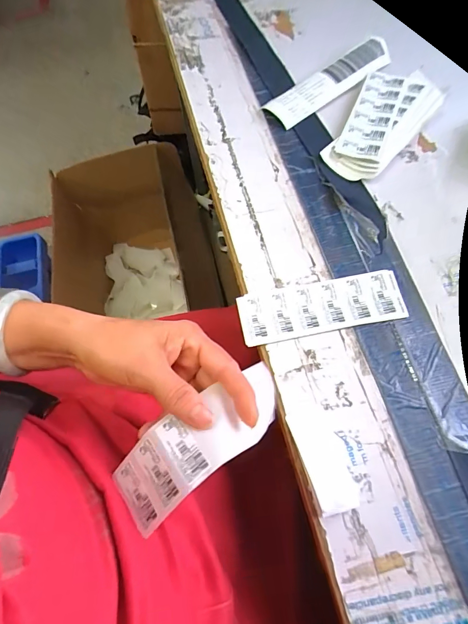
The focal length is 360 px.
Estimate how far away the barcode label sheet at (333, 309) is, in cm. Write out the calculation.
Edges: (240, 322), (400, 292)
Actual size ≈ 16.1 cm
Size in pixels = √((400 - 240)² + (322 - 292)²) = 163 px
Distance from the camera = focal length × actual size / size in pixels = 360 × 16.1 / 163 = 35.6 cm
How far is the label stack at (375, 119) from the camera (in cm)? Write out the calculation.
Edges: (419, 71), (336, 173)
Actual size ≈ 16.4 cm
Size in pixels = √((419 - 336)² + (173 - 71)²) = 132 px
Distance from the camera = focal length × actual size / size in pixels = 360 × 16.4 / 132 = 44.7 cm
